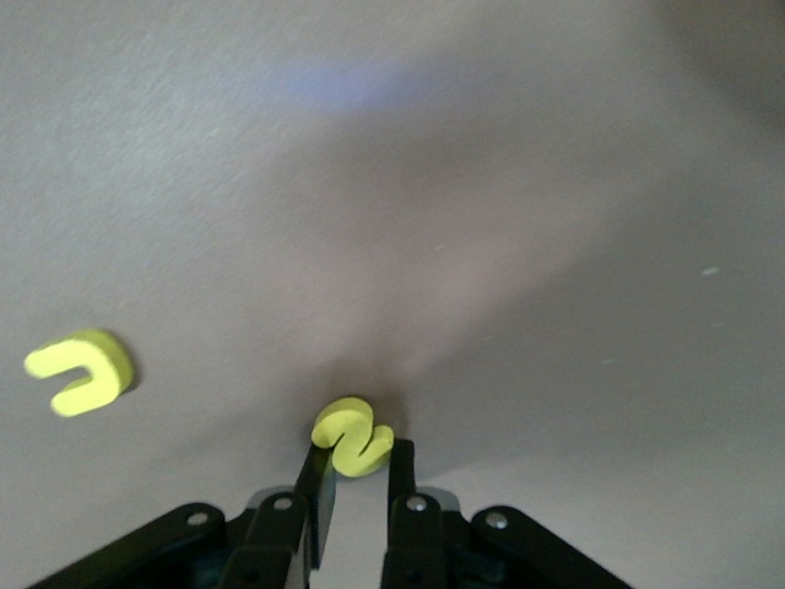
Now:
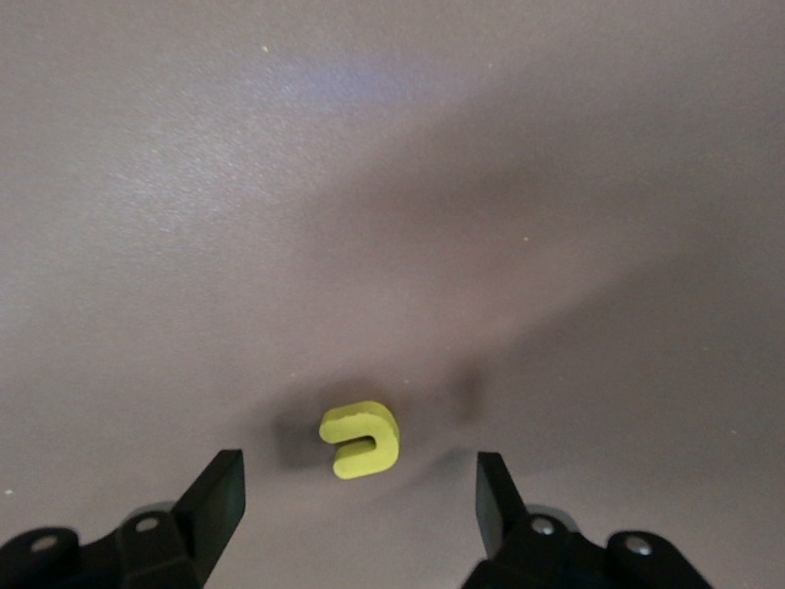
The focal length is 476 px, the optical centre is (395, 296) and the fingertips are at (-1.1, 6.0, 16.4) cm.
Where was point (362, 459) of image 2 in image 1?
[80, 393]
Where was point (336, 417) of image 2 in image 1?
[43, 348]
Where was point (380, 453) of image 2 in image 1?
[96, 386]
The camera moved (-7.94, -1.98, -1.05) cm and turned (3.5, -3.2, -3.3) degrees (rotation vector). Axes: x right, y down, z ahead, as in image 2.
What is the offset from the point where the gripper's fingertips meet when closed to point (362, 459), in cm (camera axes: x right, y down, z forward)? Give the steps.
Match in image 1: (80, 393)
Lens distortion: small
Corrected for the turn = (80, 393) rotated by (-3.5, 3.2, 3.3) degrees = (107, 402)
Parallax in x = 107 - 362 = -255 px
Pixels from centre = 107 - 395 = -288 px
Depth = (focal length × move right - pixels from centre × move ahead) / parallax = (476 × (-7.94) - (-288) × (-1.05)) / (-255) = (-3779.44 - 302.4) / (-255) = -4081.84 / (-255) = 16.0 cm
Right of the camera = (x - centre x) × depth / focal length = (362 - 395) × 16.0 / 476 = -1.1 cm
Down from the camera = (y - centre y) × depth / focal length = (459 - 296) × 16.0 / 476 = 5.5 cm
From the fingertips = (right, down, depth) - fingertips = (-1.1, 5.5, 16.0) - (-1.1, 6.0, 16.4) = (0.0, -0.5, -0.4) cm
Would closing now pinch that exact spot? yes
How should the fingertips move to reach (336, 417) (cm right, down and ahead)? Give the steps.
Match in image 1: (43, 348)
Lens distortion: small
Corrected for the turn = (43, 348) rotated by (-3.5, 3.2, 3.3) degrees = (77, 356)
Parallax in x = 77 - 336 = -259 px
Pixels from centre = 77 - 395 = -318 px
Depth = (focal length × move right - pixels from centre × move ahead) / parallax = (476 × (-7.94) - (-318) × (-1.05)) / (-259) = (-3779.44 - 333.9) / (-259) = -4113.34 / (-259) = 15.9 cm
Right of the camera = (x - centre x) × depth / focal length = (336 - 395) × 15.9 / 476 = -2.0 cm
Down from the camera = (y - centre y) × depth / focal length = (417 - 296) × 15.9 / 476 = 4.0 cm
From the fingertips = (right, down, depth) - fingertips = (-2.0, 4.0, 15.9) - (-1.1, 6.0, 16.4) = (-0.9, -2.0, -0.5) cm
Would closing now pinch that exact spot? no
